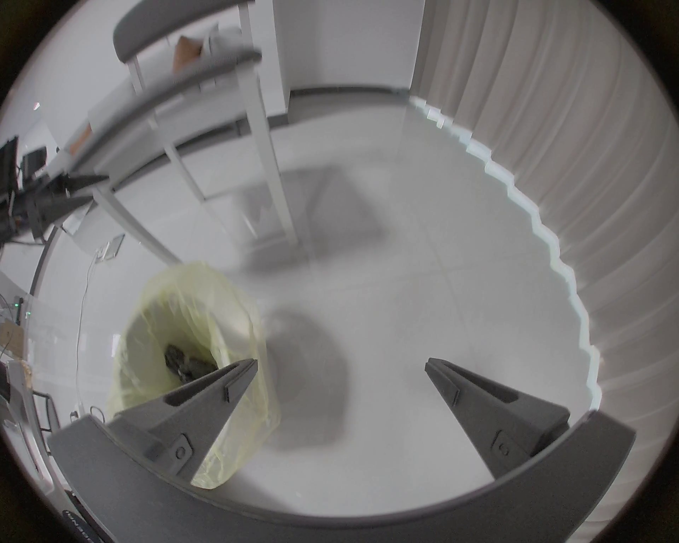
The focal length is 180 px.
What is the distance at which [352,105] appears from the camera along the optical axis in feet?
3.493

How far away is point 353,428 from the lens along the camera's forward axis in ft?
1.044

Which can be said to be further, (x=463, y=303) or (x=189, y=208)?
(x=189, y=208)

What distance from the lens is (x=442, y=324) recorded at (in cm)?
41.8

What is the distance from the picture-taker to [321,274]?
0.478 meters

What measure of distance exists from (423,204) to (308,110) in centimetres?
111.7

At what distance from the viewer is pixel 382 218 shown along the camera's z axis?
0.563 metres

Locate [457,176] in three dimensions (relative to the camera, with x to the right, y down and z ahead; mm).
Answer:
(545, -443, 696)

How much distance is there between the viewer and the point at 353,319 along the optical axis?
0.428 meters

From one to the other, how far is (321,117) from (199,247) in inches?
41.11

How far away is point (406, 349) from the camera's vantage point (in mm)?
395

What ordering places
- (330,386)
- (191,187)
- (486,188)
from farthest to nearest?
1. (486,188)
2. (191,187)
3. (330,386)

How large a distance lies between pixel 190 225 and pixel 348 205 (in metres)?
0.598

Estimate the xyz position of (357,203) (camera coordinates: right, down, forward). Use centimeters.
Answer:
(5.9, -23.0, 59.0)

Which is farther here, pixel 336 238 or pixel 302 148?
pixel 302 148

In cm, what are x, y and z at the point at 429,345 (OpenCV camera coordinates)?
(21.8, 17.6, 39.7)

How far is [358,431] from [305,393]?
0.143 metres

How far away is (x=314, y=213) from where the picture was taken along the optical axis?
0.571 m

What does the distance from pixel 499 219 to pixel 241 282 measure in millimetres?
967

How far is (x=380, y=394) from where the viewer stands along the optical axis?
351mm

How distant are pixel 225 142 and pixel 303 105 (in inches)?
26.23

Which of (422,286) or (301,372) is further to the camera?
(422,286)

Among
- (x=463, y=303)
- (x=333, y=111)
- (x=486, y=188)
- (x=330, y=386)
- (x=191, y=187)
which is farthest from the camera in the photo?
(x=333, y=111)
